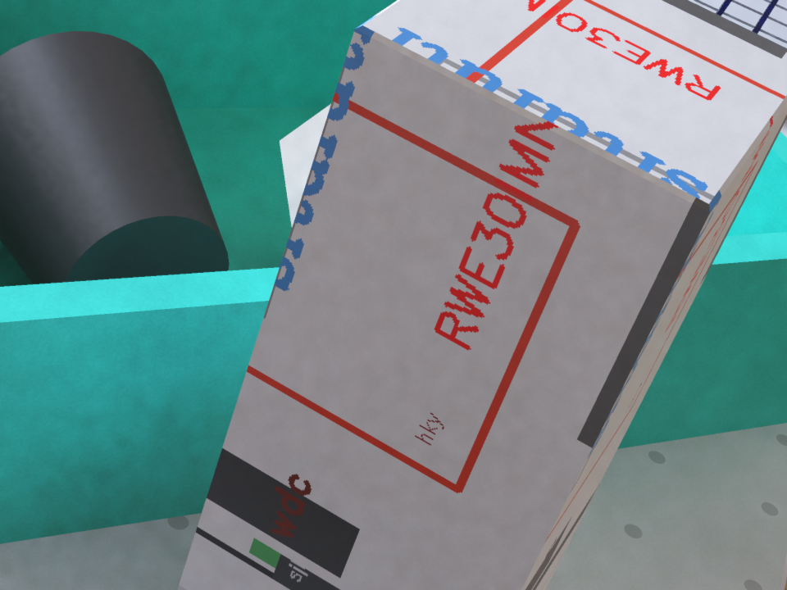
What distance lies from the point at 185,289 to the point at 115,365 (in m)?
0.025

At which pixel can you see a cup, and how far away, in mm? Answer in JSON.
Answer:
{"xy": [97, 166], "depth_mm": 441}

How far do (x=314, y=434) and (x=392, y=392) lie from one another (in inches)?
0.82

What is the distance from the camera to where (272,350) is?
0.297 metres

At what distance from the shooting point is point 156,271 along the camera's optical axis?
0.445m

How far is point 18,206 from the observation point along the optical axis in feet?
1.470

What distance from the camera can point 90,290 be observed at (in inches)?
14.93

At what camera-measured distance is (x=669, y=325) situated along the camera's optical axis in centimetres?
30.1

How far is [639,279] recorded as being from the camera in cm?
25.7

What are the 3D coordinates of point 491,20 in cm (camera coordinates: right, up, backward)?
(1.7, 4.6, -27.5)

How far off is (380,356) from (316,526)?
0.144ft

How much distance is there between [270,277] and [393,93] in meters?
0.148

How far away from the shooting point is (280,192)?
56.6cm

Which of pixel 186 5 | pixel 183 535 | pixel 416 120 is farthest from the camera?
pixel 186 5

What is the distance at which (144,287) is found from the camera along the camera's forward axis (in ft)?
1.267

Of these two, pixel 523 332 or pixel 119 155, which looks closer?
pixel 523 332

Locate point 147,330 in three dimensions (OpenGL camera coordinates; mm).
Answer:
(-58, -8, -384)

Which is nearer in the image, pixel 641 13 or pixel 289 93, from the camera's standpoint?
pixel 641 13
